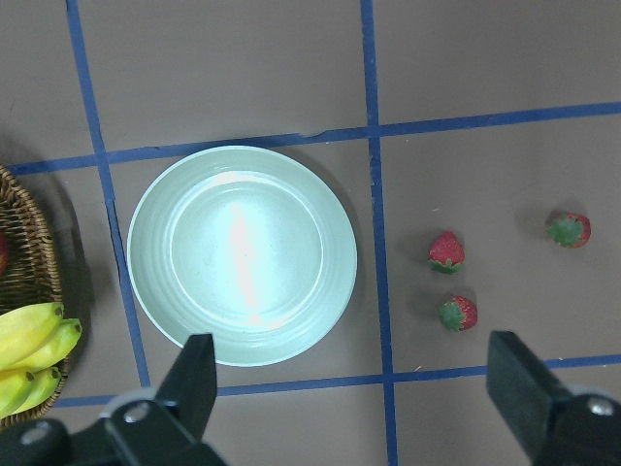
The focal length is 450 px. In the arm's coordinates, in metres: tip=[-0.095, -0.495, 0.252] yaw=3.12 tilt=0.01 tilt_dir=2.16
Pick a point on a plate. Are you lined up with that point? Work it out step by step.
Plate: pixel (243, 243)
Going straight down, the gripper lands at: (336, 218)
Error right in the picture ≈ -0.083 m
Error up in the picture ≈ -0.025 m
Picture right, in the arm's axes = (cos(yaw), sin(yaw)) = (cos(3.12), sin(3.12)) = (-1.000, 0.022)
Picture up, in the arm's axes = (-sin(yaw), cos(yaw)) = (-0.022, -1.000)
Move = error right × picture right + error up × picture up = -0.083 × (-1.000, 0.022) + (-0.025) × (-0.022, -1.000) = (0.084, 0.023) m
Goal = tip + move = (-0.095, -0.495) + (0.084, 0.023) = (-0.011, -0.472) m
Length of the move = √(0.084² + 0.023²) = 0.087 m
Lined up (within 0.02 m)? 0.087 ≥ 0.02, so no
